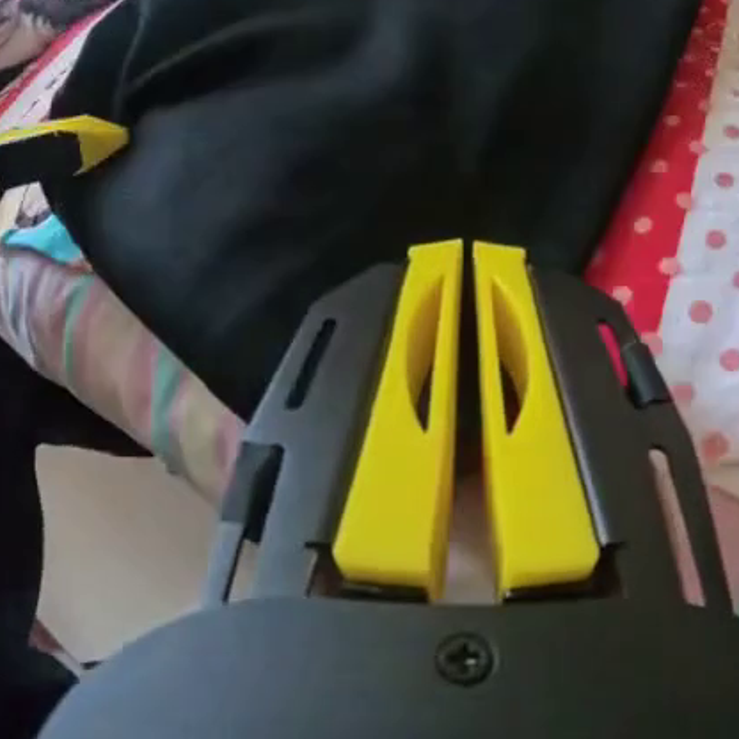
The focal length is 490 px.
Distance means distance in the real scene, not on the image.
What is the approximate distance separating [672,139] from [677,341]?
0.096 meters

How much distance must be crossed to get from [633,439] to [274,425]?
5.8 centimetres

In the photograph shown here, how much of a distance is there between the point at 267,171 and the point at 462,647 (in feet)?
0.608

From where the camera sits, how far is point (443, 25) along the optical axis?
191mm

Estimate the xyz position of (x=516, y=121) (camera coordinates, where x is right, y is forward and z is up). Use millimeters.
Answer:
(56, 173, 97)

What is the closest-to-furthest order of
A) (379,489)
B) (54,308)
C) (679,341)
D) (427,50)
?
(379,489) < (679,341) < (427,50) < (54,308)

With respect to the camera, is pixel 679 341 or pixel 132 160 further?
pixel 132 160

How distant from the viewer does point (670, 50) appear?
16.6 centimetres

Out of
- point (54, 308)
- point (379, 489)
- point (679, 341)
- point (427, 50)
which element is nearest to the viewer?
point (379, 489)

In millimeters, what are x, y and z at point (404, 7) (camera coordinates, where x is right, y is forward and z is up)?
(11, 200, 175)

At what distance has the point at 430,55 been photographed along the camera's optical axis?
188 millimetres

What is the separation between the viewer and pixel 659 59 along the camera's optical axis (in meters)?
0.166

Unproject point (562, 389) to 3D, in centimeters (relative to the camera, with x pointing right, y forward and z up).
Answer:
(3.2, 7.9, -0.4)

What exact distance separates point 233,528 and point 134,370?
0.199m

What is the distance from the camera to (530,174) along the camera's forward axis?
16.9 centimetres

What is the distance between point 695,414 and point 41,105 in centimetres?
56.0

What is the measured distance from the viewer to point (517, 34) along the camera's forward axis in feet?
0.587

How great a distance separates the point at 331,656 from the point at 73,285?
284 millimetres

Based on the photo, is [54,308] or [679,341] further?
[54,308]

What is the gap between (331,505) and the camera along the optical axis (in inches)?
2.82

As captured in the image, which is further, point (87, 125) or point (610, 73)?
point (87, 125)

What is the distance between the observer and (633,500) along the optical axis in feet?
0.211

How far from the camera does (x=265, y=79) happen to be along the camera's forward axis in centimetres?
21.6
